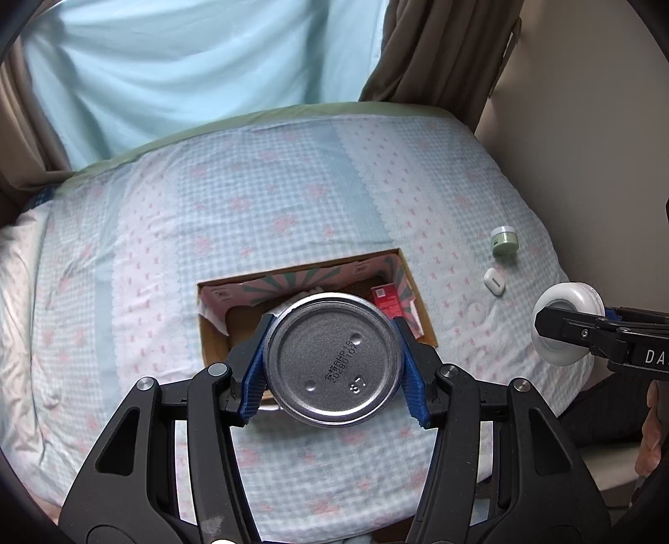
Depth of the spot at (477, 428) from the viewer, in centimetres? That's 5cm.
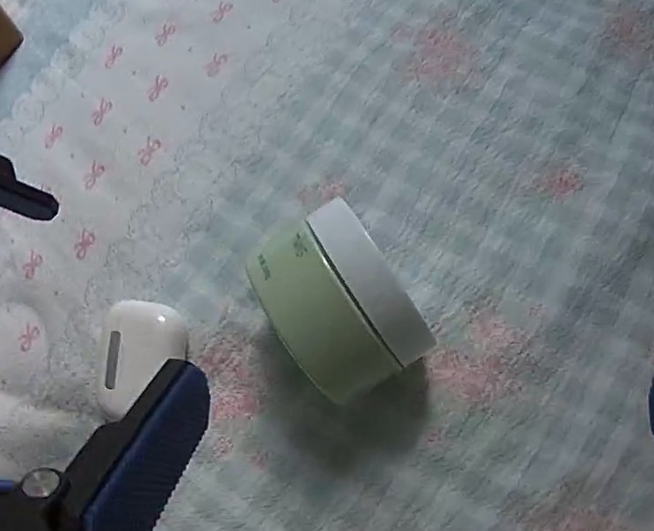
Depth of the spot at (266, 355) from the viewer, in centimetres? That's 24cm.
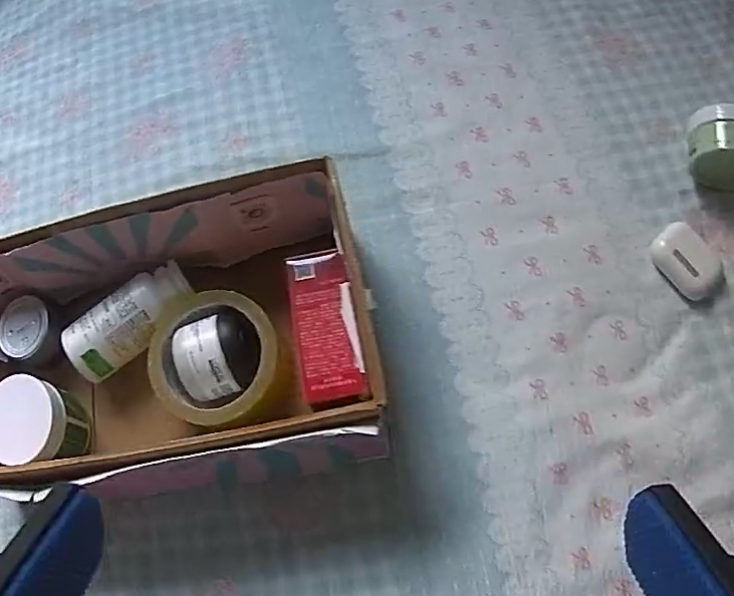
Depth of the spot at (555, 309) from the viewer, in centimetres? That's 43cm.
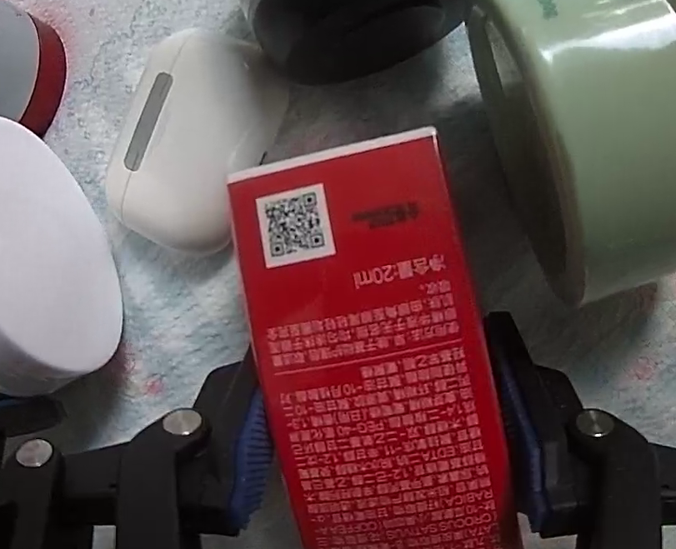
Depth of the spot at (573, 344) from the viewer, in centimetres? That's 12cm.
